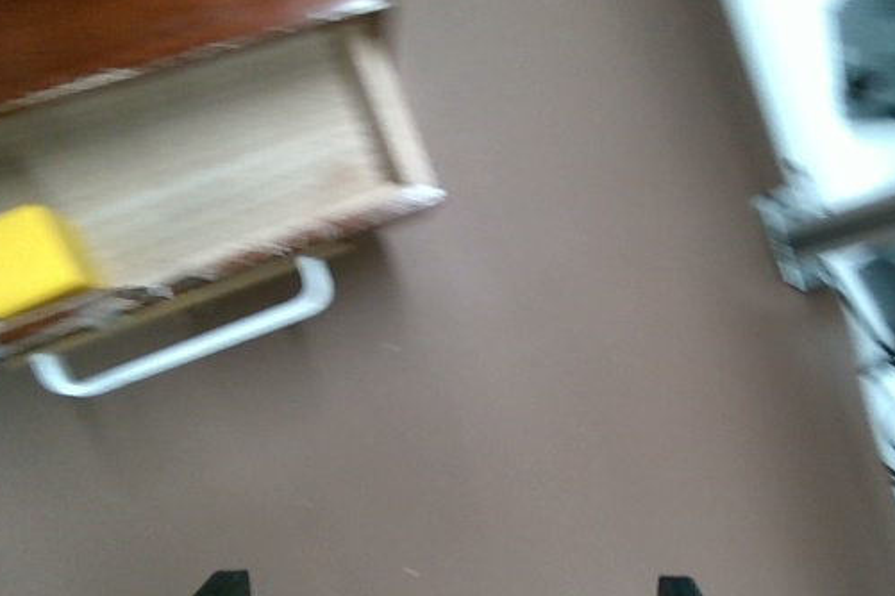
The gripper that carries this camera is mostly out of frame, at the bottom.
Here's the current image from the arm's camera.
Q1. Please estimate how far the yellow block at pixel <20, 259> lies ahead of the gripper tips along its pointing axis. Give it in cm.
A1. 22.0 centimetres.

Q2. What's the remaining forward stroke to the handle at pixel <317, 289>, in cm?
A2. 38.9 centimetres.

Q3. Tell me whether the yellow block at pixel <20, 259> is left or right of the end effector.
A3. Left.

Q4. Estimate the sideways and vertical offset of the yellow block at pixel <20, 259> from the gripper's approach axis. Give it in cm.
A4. Left: 25.0 centimetres; up: 8.0 centimetres.

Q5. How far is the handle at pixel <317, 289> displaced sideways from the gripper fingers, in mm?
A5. Left: 134 millimetres.

